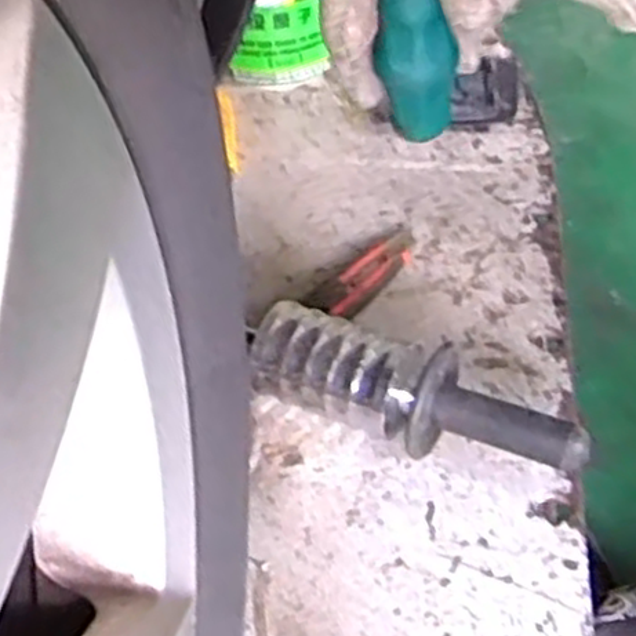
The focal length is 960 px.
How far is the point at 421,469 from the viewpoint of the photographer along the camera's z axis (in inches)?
24.43

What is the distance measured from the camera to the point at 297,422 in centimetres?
65.4

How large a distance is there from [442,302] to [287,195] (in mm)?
182

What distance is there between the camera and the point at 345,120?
0.900 m

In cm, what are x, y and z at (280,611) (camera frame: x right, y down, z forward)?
(-2.1, 16.9, 55.3)

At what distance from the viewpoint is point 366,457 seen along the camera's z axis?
631 mm

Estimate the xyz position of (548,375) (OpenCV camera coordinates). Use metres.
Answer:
(0.163, 0.041, 0.677)

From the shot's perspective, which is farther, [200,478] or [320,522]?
[320,522]

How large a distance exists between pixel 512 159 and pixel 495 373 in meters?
0.257

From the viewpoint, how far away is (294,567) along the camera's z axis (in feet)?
1.880

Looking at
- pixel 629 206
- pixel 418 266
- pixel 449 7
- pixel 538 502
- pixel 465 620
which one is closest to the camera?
pixel 449 7

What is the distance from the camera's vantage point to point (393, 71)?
312 mm

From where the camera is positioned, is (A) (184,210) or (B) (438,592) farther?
(B) (438,592)

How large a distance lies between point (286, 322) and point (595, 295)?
0.989 meters

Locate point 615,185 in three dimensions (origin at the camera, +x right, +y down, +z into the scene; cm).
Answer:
(50.8, -22.6, 163.2)

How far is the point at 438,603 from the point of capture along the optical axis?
1.821 ft

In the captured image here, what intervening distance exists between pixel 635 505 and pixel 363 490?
713mm

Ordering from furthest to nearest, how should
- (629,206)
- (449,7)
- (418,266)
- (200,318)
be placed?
1. (629,206)
2. (418,266)
3. (200,318)
4. (449,7)

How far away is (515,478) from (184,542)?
12.30 inches

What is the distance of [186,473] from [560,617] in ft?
0.960

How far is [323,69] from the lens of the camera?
943mm

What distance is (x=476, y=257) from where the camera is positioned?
0.766m

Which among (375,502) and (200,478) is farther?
(375,502)
